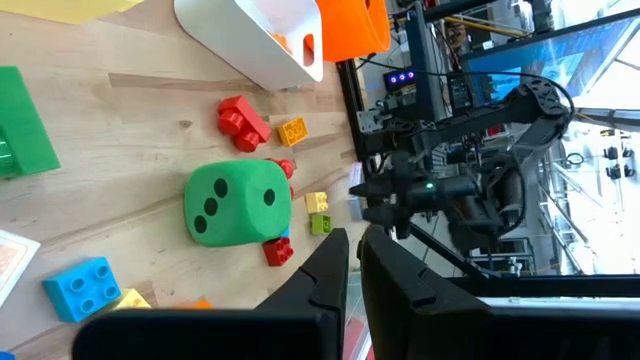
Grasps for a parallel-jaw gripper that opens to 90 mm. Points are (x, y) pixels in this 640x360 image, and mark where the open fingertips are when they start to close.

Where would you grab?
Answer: [[280, 116], [292, 150]]

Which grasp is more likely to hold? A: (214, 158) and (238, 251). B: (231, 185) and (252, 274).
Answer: A

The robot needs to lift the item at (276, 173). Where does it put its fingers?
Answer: [[233, 157], [252, 245]]

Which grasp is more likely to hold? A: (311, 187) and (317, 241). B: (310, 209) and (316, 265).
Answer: A

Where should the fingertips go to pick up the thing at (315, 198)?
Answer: [[313, 187], [318, 241]]

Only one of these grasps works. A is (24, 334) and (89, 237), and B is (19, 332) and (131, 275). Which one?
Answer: B

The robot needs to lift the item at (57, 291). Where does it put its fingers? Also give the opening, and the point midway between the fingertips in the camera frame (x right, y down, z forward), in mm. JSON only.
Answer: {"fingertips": [[32, 312], [115, 267]], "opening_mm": 54, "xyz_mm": [-171, 74, 225]}

